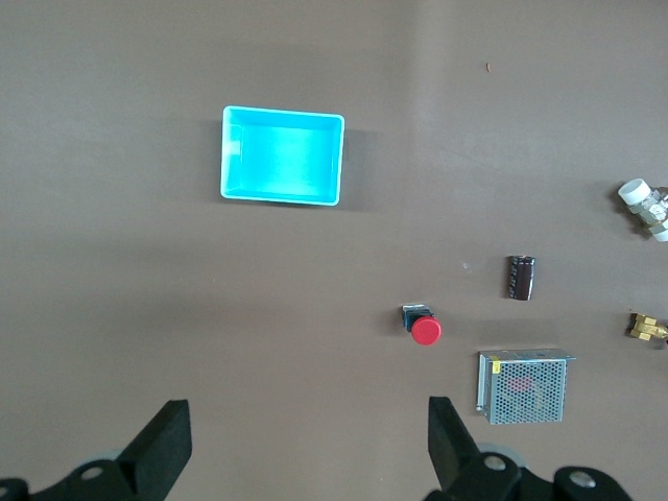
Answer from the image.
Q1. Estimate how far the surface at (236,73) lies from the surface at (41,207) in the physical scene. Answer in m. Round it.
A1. roughly 0.32 metres

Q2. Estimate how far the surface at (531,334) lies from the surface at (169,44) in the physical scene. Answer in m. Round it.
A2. roughly 0.66 metres

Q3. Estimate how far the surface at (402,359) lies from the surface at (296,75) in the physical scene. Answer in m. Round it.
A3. roughly 0.43 metres

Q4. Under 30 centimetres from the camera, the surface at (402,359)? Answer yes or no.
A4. No.

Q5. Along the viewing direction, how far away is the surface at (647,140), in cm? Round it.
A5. It's roughly 57 centimetres from the lens.

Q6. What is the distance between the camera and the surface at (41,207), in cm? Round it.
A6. That's 55 centimetres.

